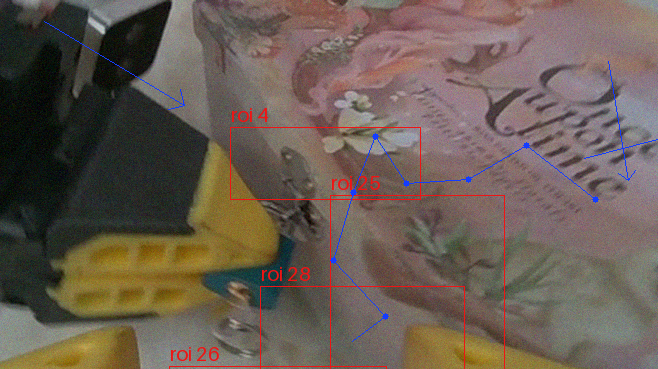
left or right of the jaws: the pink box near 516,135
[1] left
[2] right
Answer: [2]
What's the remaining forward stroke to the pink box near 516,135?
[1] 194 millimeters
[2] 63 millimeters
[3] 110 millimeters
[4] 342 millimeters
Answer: [3]
